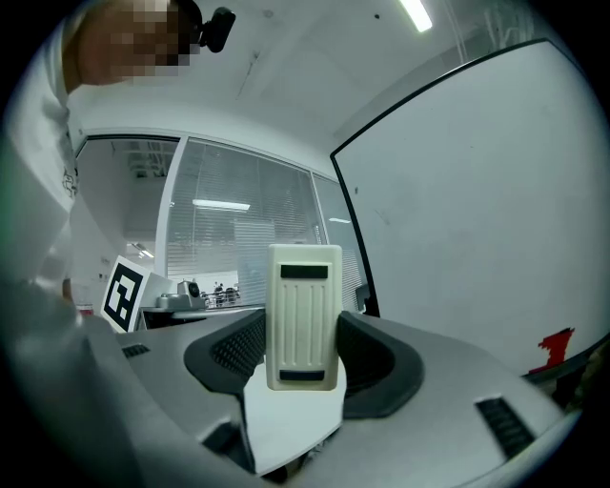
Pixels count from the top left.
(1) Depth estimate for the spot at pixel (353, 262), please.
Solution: 60.5 inches
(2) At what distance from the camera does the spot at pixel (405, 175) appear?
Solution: 13.5 inches
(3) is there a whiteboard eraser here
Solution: yes
